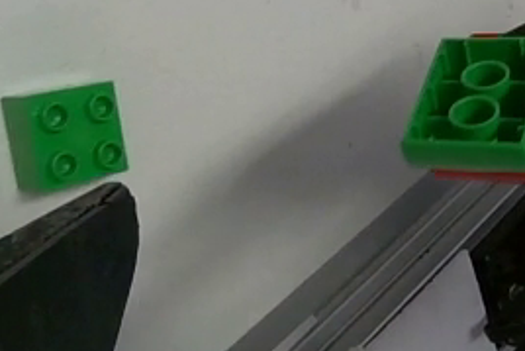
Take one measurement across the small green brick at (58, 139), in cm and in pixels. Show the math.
Real size ≈ 3.5 cm
Edge pixels: (10, 148), (120, 128)
Size in the image = √((120 − 10)² + (148 − 128)²) = 112 px
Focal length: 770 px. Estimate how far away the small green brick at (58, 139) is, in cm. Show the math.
Distance = focal length × real size ÷ size in the image = 770 × 3.5 ÷ 112 = 24.1 cm
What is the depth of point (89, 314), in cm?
12.4
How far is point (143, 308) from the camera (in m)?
0.29
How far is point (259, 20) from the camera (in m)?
0.33
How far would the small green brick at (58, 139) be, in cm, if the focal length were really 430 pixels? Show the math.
Distance = focal length × real size ÷ size in the image = 430 × 3.5 ÷ 112 = 13.4 cm
